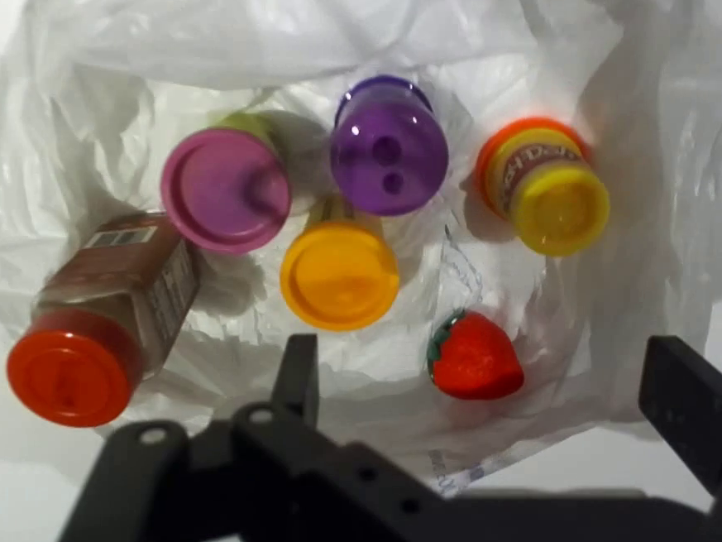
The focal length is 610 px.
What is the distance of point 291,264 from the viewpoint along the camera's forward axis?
253mm

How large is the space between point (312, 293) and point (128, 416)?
0.324 feet

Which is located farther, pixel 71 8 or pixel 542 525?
pixel 71 8

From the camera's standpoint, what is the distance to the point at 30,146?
0.806 feet

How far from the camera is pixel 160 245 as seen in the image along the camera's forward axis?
270mm

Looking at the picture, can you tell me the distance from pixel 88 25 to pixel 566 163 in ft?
0.61

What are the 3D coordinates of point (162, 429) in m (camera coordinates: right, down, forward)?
(-0.035, 0.028, 0.109)

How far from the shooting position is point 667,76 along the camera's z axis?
0.23 m

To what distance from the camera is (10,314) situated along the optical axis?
10.31 inches

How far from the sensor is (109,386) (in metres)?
0.22

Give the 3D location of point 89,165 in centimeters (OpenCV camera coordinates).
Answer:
(-11.8, -4.6, 26.6)

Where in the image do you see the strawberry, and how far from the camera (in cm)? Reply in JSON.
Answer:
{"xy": [477, 358], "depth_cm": 29.8}

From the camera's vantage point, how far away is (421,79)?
265mm

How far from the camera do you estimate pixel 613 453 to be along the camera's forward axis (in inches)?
15.25

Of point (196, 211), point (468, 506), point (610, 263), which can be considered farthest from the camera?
point (610, 263)

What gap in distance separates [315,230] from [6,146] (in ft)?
0.43

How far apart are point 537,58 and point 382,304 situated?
12.2 centimetres

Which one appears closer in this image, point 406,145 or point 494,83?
point 406,145
